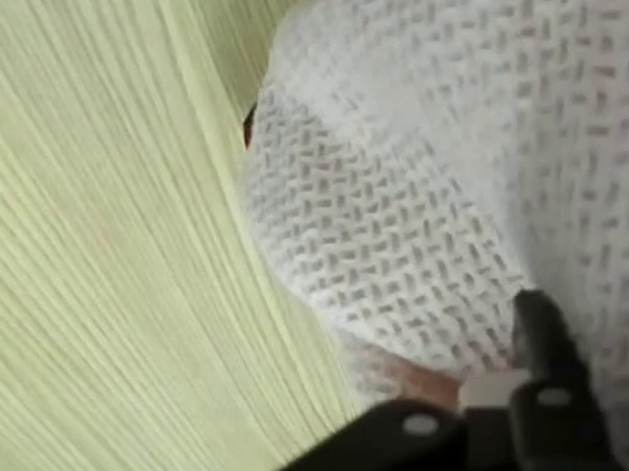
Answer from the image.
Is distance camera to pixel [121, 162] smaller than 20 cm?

No.

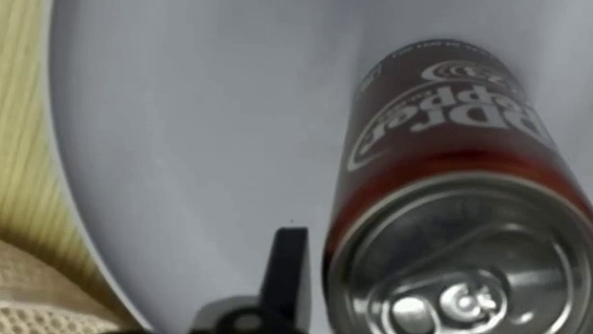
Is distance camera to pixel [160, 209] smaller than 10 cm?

No.

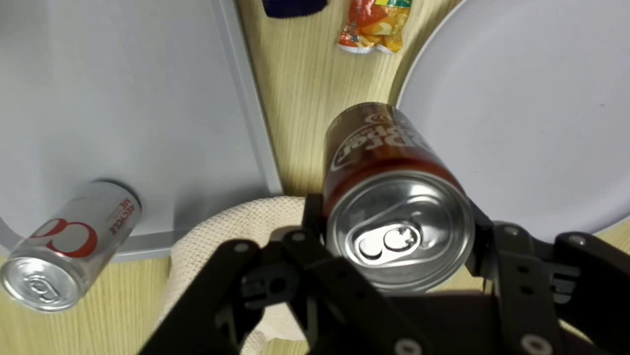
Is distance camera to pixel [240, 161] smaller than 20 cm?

No.

